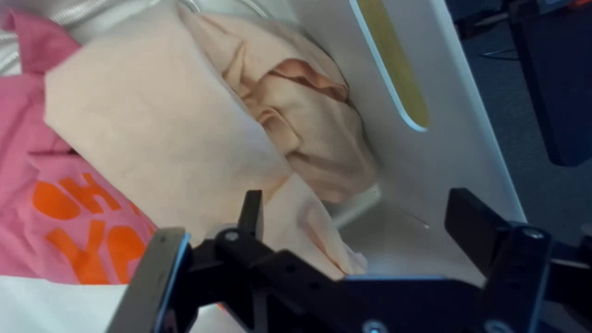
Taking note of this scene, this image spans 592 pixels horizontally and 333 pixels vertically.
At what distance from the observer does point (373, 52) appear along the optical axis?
21.3 centimetres

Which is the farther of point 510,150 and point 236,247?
point 510,150

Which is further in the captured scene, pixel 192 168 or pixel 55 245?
pixel 55 245

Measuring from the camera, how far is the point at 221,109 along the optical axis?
0.688 ft

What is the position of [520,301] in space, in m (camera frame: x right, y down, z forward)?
(0.050, 0.030, 0.076)

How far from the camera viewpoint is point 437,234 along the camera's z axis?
25.1cm

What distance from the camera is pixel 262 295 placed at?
0.09 metres

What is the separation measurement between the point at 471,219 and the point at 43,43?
0.28 metres

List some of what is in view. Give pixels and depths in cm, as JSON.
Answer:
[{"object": "peach fabric shirt", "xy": [194, 130], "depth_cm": 21.0}]

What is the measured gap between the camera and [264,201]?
0.22 m

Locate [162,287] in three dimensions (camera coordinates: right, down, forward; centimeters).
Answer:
(-3.5, 3.1, 8.7)

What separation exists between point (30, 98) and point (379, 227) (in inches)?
11.53

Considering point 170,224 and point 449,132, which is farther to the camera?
point 170,224

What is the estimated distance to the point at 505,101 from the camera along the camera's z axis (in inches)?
46.97

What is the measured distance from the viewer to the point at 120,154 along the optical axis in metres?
0.21

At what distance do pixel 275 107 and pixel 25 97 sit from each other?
0.590 ft

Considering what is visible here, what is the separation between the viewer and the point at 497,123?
1.21 m

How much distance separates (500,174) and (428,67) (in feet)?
0.21
